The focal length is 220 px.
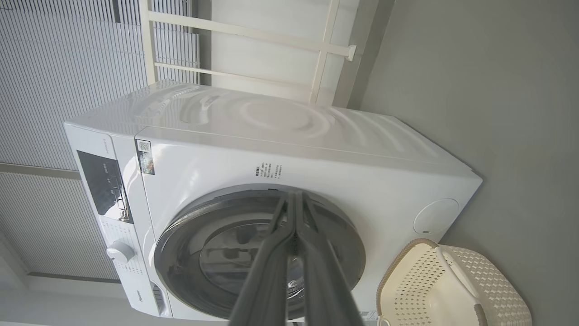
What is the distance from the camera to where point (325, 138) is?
0.509m

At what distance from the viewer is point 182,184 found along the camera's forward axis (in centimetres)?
41.5

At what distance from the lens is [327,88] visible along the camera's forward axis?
1.330m

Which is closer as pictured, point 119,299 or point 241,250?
point 241,250

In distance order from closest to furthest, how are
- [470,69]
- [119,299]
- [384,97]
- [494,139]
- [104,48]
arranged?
[494,139]
[470,69]
[384,97]
[104,48]
[119,299]

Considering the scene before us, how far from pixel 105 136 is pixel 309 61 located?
1.159 metres

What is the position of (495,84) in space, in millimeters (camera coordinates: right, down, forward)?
(459, -210, 470)

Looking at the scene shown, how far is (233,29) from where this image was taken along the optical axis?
106.8cm

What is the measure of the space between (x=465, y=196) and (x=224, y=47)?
1.279 m

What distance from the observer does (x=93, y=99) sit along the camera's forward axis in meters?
1.303

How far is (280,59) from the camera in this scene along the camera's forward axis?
1.245 metres

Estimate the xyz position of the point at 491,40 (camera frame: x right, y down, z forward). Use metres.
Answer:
(0.469, -0.320, 0.484)

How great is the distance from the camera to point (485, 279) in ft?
1.246

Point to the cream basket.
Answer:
(456, 290)

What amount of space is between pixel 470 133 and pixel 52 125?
2.128 meters

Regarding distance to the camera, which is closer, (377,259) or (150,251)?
(150,251)

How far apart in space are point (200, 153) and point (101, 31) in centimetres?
134.1

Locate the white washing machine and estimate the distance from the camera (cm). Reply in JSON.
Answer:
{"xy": [290, 149], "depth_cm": 42.3}

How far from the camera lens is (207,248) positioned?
0.507 m
